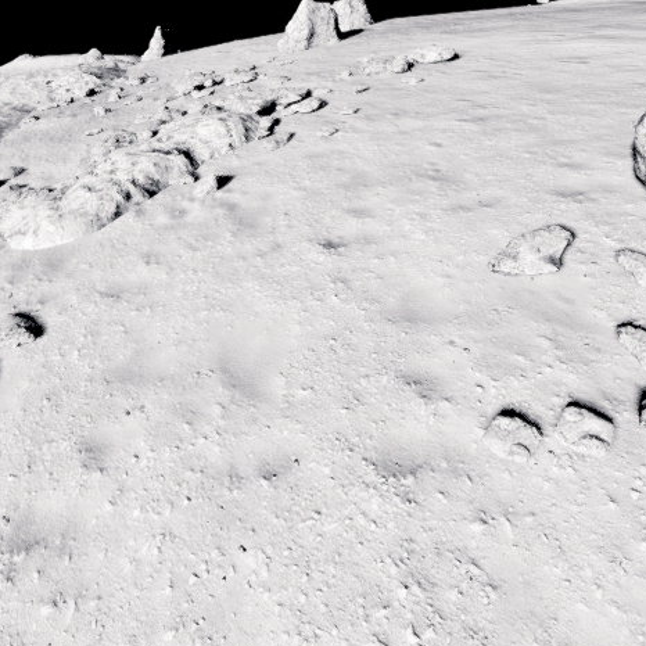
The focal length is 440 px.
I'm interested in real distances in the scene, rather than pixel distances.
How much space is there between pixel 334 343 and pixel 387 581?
2914mm

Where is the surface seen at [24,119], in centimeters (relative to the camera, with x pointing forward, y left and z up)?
(1877, 1401, 952)

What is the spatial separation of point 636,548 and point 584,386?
168 centimetres

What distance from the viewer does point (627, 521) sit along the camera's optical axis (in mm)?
4410

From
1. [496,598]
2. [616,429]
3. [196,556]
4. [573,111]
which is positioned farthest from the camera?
[573,111]

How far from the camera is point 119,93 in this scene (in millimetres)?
20945

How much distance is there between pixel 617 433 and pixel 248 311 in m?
4.81

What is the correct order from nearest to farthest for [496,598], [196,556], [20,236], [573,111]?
[496,598] < [196,556] < [20,236] < [573,111]

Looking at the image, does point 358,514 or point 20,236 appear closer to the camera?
point 358,514

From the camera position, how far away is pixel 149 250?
872 cm

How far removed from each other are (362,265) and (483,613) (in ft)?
15.9

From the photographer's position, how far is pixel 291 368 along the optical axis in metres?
6.07

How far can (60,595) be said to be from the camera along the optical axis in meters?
4.38

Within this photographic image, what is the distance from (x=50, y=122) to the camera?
18.0 metres

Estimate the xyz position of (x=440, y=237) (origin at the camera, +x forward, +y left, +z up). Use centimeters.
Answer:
(774, -197, 148)

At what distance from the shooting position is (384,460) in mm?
5007

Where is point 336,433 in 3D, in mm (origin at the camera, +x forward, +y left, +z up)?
(5302, -125, -1257)

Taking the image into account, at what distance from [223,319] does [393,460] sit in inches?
133

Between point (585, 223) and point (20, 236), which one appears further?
point (20, 236)

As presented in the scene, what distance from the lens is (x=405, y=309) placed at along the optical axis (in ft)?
21.6

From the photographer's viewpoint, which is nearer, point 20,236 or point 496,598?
point 496,598

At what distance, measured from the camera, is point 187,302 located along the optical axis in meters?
7.33

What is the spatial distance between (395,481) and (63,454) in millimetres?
4100
